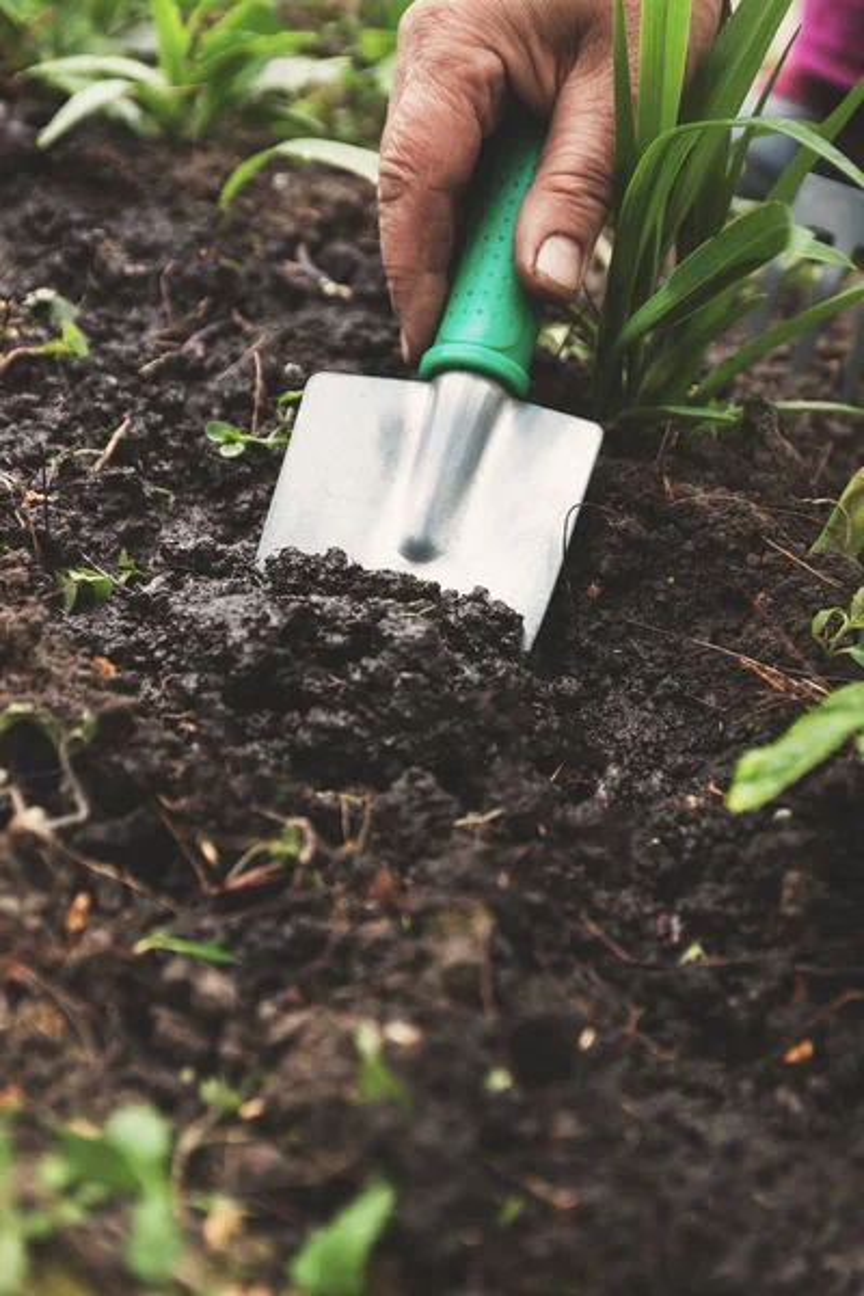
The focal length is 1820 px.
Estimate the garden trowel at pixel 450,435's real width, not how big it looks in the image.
76 millimeters.
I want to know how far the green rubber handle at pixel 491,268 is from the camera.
478 millimeters.
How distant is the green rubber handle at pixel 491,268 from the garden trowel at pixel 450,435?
47 millimeters.
